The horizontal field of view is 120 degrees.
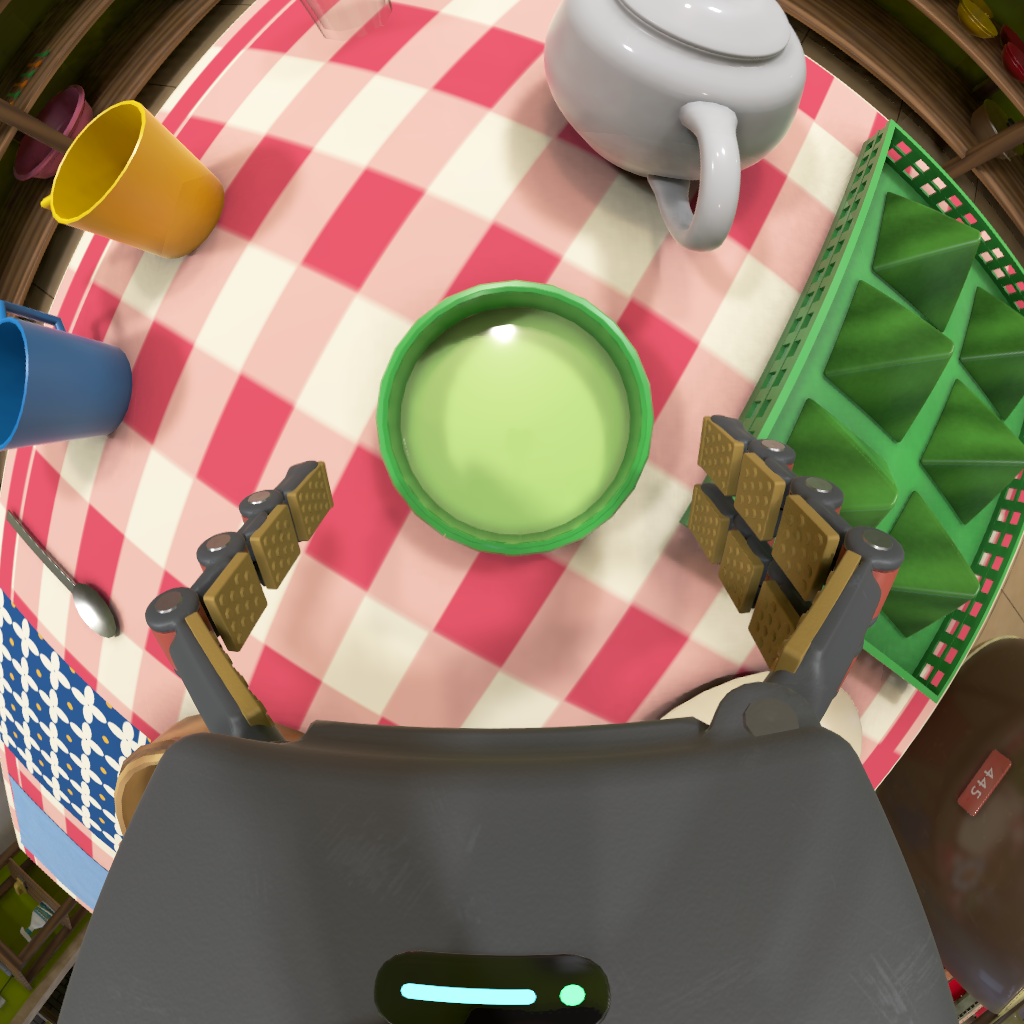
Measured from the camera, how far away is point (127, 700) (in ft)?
0.977

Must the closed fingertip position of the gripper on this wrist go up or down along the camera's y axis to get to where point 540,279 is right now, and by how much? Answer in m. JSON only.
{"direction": "up", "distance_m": 0.118}

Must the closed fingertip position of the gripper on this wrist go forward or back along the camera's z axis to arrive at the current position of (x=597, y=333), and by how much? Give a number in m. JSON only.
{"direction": "forward", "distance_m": 0.055}

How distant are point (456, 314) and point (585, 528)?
11.8 cm

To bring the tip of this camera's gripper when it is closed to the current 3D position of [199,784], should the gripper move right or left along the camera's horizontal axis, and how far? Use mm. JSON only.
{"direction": "left", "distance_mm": 35}

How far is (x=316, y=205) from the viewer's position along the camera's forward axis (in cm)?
24.5

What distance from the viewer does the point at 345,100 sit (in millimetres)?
232

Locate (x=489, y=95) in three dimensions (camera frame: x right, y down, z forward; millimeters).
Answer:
(-14, -267, 232)

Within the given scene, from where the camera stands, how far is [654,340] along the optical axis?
0.840 feet

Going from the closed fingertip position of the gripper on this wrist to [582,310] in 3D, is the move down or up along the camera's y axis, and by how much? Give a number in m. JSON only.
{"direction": "up", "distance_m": 0.077}

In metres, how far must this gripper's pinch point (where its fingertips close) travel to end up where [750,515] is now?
0.081

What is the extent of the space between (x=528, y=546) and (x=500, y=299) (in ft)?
0.384

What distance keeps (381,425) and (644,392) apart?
11.8 centimetres

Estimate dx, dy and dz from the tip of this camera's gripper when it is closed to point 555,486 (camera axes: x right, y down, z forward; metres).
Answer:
(0.023, -0.001, 0.081)

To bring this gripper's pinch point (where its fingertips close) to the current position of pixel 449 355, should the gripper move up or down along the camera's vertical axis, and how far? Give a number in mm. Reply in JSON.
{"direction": "up", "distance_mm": 68}

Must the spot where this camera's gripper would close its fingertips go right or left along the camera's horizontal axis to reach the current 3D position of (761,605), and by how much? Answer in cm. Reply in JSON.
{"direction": "right", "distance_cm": 6.7}

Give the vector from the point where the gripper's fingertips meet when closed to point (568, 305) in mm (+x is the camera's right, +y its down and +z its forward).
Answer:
(26, -81, 38)

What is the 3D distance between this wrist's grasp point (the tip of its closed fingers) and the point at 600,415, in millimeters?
96

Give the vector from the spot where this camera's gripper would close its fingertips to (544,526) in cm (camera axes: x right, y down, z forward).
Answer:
(1.7, 2.0, 8.4)

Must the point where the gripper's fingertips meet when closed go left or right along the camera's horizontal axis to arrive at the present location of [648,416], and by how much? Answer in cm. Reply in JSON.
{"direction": "right", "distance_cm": 6.1}
